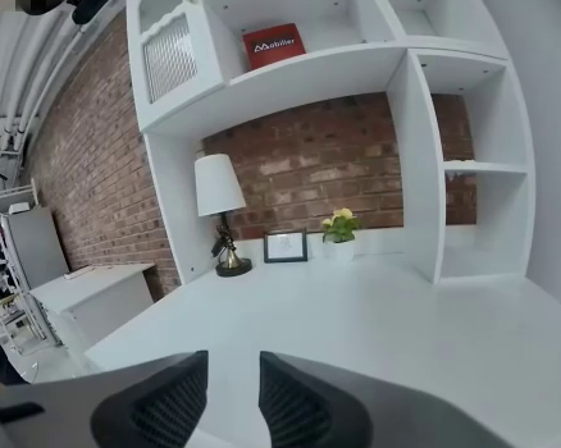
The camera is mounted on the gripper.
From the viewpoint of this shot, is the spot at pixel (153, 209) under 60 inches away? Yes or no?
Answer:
Yes.
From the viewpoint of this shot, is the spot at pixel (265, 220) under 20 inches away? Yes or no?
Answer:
No.
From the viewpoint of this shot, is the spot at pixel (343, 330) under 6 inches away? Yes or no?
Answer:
No.
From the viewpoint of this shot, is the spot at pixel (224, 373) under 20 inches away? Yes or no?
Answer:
Yes.
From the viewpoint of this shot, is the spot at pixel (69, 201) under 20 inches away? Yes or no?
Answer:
No.
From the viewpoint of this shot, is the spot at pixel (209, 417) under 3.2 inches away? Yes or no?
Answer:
No.
